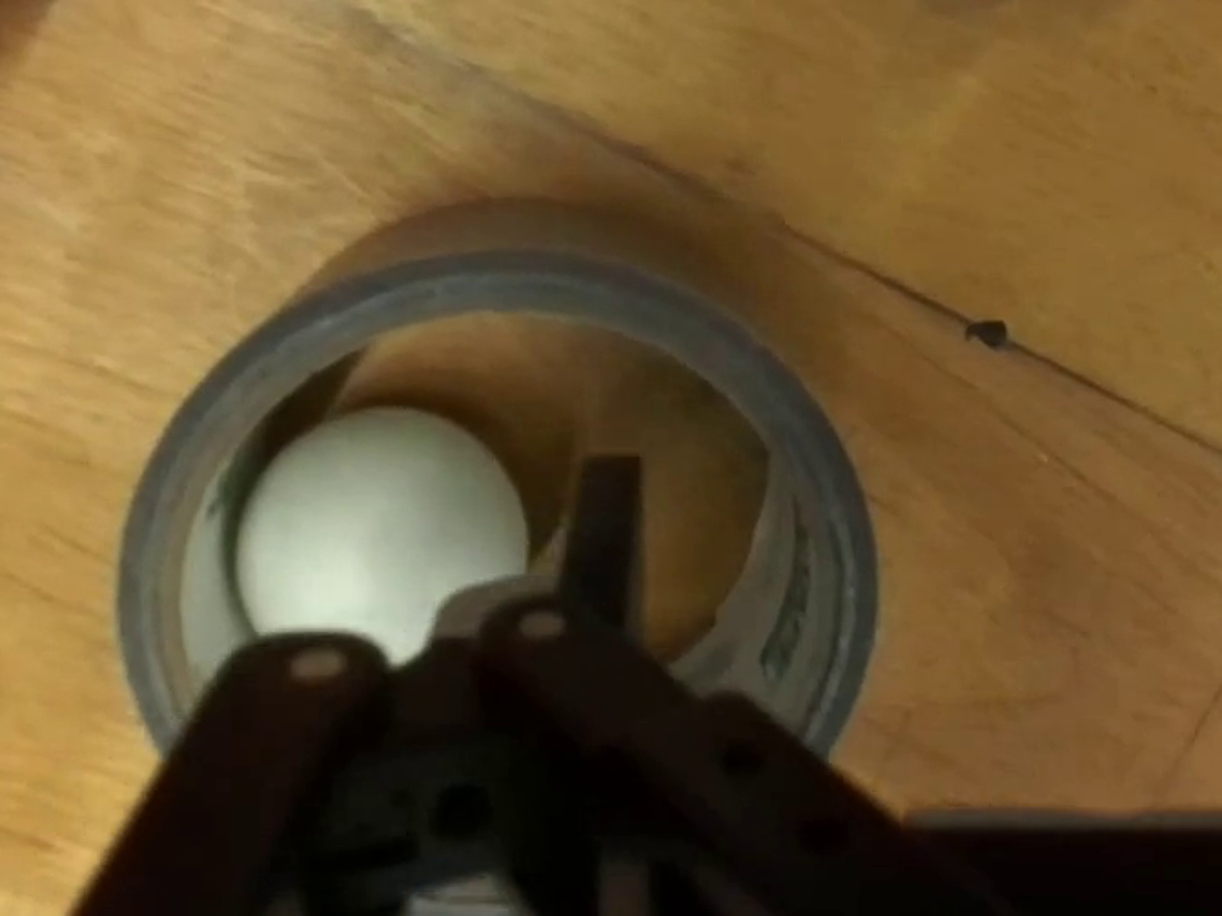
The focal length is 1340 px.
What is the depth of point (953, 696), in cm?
22.5
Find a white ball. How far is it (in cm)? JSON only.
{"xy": [372, 518], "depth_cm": 17.8}
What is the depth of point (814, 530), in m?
0.17
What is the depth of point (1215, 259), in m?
0.21
